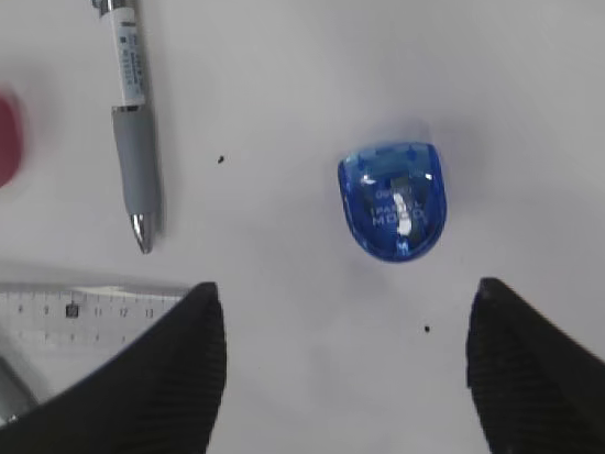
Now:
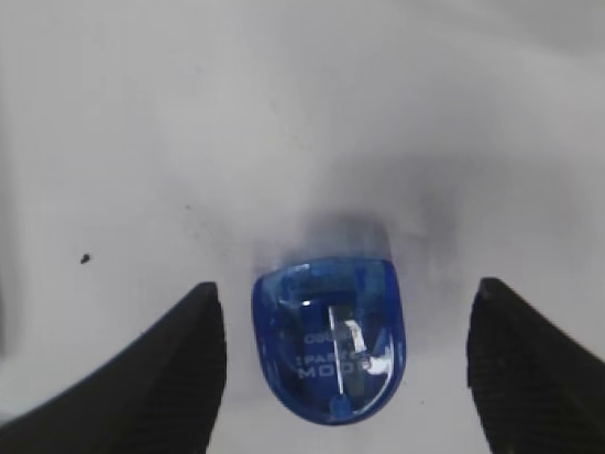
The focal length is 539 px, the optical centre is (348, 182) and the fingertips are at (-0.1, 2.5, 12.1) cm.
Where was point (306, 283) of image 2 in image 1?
[373, 165]
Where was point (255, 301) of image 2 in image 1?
[339, 176]
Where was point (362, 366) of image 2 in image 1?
[416, 216]
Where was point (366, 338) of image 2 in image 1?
[418, 199]
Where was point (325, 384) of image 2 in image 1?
[390, 229]
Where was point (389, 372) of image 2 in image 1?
[435, 225]
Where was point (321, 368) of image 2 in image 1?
[388, 217]
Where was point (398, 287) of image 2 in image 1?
[440, 166]
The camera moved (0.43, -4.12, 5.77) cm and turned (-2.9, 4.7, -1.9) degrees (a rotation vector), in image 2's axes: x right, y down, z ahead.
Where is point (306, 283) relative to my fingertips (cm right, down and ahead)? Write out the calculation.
In image 1: (373, 165)
Lens distortion: small
Corrected for the turn = (373, 165) rotated by (2.9, -4.7, 1.9) degrees = (330, 138)
Parallax in y = 138 − 283 = -145 px
Pixels from centre = 138 − 182 = -44 px
Depth = (focal length × move down − pixels from centre × move ahead) ÷ parallax = (539 × (-4.12) − (-44) × 5.77) ÷ (-145) = (-2220.68 − (-253.88)) ÷ (-145) = -1966.8 ÷ (-145) = 13.6 cm
Right of the camera = (x − centre x) × depth ÷ focal length = (306 − 348) × 13.6 ÷ 539 = -1.1 cm
Down from the camera = (y − centre y) × depth ÷ focal length = (283 − 182) × 13.6 ÷ 539 = 2.5 cm
Offset = (right, down, depth) − fingertips = (-1.1, 2.5, 13.6) − (-0.1, 2.5, 12.1) = (-1.0, 0.0, 1.5) cm
Would closing now pinch that exact spot? maybe
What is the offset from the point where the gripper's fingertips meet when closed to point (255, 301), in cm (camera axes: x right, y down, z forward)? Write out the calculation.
In image 1: (339, 176)
Lens distortion: small
Corrected for the turn = (339, 176) rotated by (2.9, -4.7, 1.9) degrees = (295, 148)
Parallax in y = 148 − 301 = -153 px
Pixels from centre = 148 − 182 = -34 px
Depth = (focal length × move down − pixels from centre × move ahead) ÷ parallax = (539 × (-4.12) − (-34) × 5.77) ÷ (-153) = (-2220.68 − (-196.18)) ÷ (-153) = -2024.5 ÷ (-153) = 13.2 cm
Right of the camera = (x − centre x) × depth ÷ focal length = (255 − 348) × 13.2 ÷ 539 = -2.3 cm
Down from the camera = (y − centre y) × depth ÷ focal length = (301 − 182) × 13.2 ÷ 539 = 2.9 cm
Offset = (right, down, depth) − fingertips = (-2.3, 2.9, 13.2) − (-0.1, 2.5, 12.1) = (-2.2, 0.4, 1.1) cm
Would closing now pinch that exact spot? maybe
